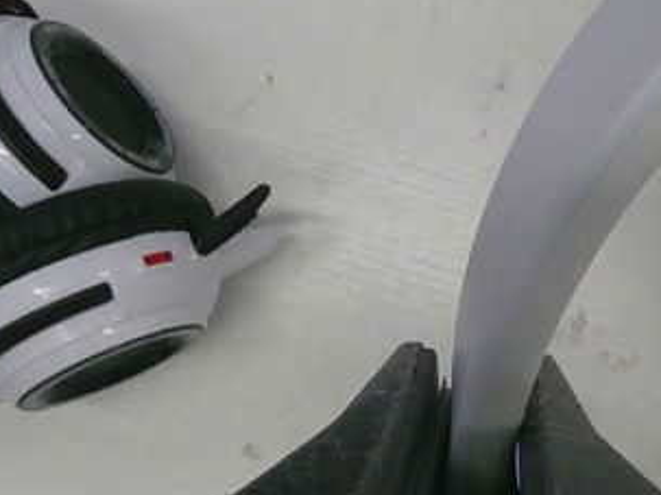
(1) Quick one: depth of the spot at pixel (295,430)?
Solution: The spot at pixel (295,430) sits about 39.7 cm away.
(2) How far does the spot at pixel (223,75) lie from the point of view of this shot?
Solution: Roughly 41.1 cm.
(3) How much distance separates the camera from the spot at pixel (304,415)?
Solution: 39.7 cm.
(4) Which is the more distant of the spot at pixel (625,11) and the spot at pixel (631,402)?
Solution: The spot at pixel (631,402) is the more distant one.
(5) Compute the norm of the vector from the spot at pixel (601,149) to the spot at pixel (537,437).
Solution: Around 3.3 cm.
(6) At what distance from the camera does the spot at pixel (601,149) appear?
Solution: It's 8.8 cm away.
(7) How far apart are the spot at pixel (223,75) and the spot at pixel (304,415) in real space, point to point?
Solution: Best guess: 14.5 cm.
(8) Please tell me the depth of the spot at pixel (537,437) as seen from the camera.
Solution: Roughly 10.0 cm.
